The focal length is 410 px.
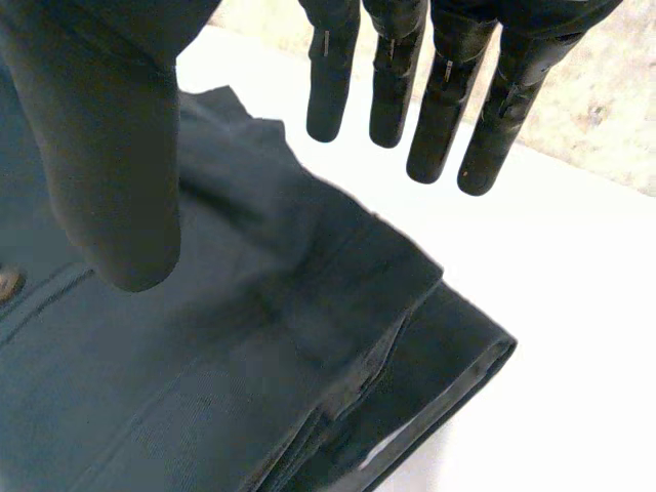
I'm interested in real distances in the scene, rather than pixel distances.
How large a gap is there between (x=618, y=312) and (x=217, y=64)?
25.60 inches

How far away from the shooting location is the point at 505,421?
213mm

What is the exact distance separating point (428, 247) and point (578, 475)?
0.178 m

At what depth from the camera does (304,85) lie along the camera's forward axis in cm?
64.5

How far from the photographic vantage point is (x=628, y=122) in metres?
0.496

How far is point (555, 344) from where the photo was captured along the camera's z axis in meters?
0.265

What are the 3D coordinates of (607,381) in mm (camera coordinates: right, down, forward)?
(175, 86, 248)

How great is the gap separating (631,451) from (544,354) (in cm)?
6.3

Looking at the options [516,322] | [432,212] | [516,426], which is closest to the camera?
[516,426]

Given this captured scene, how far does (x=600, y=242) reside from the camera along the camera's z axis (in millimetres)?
393

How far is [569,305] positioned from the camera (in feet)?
0.988

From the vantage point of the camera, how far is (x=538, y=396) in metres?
0.230

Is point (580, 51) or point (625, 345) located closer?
point (625, 345)

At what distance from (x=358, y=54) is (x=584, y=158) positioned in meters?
0.387

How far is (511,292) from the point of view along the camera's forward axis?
0.993ft

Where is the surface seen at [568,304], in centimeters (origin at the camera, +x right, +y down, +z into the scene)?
(18.4, 4.7, 30.2)

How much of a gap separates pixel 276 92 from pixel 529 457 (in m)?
0.542

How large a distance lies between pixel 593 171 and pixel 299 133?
0.399 m

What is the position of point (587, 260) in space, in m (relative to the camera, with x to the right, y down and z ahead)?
(0.236, 0.016, 0.359)

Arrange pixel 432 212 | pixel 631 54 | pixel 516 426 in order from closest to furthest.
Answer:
pixel 516 426 < pixel 432 212 < pixel 631 54

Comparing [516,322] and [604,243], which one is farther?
[604,243]

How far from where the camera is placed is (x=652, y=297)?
1.088 feet

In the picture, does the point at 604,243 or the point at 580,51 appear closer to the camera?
the point at 604,243
